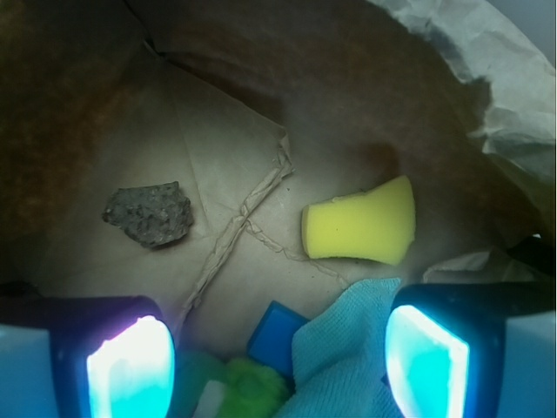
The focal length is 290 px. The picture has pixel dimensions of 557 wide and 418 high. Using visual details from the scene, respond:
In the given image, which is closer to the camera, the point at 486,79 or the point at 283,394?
the point at 486,79

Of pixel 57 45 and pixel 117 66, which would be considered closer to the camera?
pixel 57 45

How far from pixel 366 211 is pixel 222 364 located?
110mm

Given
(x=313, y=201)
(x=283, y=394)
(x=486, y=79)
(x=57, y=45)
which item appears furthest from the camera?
(x=313, y=201)

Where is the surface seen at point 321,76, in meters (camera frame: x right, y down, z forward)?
(0.029, -0.070, 0.145)

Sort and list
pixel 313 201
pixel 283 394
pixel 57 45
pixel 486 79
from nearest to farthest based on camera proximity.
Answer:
1. pixel 486 79
2. pixel 57 45
3. pixel 283 394
4. pixel 313 201

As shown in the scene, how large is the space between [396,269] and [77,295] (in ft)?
0.608

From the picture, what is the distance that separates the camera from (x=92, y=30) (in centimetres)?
11.7

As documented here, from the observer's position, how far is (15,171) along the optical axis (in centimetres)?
12.9

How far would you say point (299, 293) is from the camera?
166 mm

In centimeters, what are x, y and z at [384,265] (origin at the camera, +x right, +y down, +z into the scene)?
(7.1, 3.1, 16.9)

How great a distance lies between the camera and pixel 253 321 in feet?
0.532

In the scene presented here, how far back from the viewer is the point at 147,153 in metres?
0.169

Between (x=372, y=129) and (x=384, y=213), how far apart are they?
52mm

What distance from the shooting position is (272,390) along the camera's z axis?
14.0 cm

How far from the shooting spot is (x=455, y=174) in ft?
0.515

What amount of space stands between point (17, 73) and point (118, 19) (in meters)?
0.049

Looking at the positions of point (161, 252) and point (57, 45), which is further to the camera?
point (161, 252)

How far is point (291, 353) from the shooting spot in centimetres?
14.3

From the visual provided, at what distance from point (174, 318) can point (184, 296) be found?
0.041 feet

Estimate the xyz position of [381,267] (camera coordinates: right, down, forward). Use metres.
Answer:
(0.069, 0.033, 0.169)

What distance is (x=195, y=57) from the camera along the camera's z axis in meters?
0.161

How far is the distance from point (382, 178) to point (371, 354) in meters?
0.102
